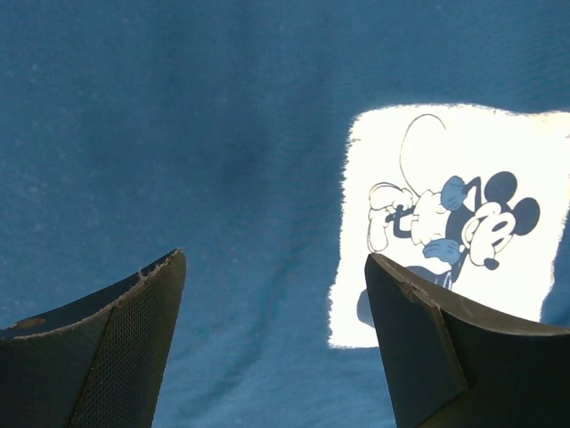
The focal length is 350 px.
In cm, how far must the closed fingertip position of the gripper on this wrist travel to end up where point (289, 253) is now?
8.5

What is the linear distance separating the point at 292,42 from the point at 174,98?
7.5 centimetres

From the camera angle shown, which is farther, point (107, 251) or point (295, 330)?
point (295, 330)

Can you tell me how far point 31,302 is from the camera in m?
0.21

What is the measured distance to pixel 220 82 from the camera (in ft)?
0.65

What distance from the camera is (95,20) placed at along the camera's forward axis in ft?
0.59

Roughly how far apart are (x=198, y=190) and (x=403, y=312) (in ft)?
0.48

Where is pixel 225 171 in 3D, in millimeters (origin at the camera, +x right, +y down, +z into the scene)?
(-36, -27, 212)

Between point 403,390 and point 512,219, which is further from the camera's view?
point 512,219

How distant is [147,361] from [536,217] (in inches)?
11.19

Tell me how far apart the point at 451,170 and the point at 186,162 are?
17.5cm

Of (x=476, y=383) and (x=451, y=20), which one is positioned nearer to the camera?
(x=476, y=383)

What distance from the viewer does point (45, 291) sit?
0.692 feet

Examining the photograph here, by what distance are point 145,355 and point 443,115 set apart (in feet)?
0.72

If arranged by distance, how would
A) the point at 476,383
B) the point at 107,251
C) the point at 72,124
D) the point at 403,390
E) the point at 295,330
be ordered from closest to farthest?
the point at 476,383
the point at 403,390
the point at 72,124
the point at 107,251
the point at 295,330

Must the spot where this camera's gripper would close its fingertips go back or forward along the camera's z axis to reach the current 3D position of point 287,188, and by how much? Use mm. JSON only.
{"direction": "forward", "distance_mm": 72}

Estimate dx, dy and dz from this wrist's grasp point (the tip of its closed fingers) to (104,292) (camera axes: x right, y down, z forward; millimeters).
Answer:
(-47, 3, -53)

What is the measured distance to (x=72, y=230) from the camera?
20.5cm

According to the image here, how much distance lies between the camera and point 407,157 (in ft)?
0.76

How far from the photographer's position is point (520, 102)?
0.772 ft

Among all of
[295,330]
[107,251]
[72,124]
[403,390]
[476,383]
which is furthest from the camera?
[295,330]

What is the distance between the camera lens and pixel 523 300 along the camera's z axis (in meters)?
0.28

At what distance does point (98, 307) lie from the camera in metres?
0.09

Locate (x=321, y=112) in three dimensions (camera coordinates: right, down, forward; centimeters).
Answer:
(2.1, -6.3, 21.3)

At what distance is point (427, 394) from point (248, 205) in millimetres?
153

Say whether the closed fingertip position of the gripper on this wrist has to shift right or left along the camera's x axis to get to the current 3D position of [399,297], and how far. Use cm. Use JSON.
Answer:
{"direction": "right", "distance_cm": 3.8}

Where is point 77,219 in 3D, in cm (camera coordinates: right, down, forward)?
(-12.2, 0.2, 20.3)
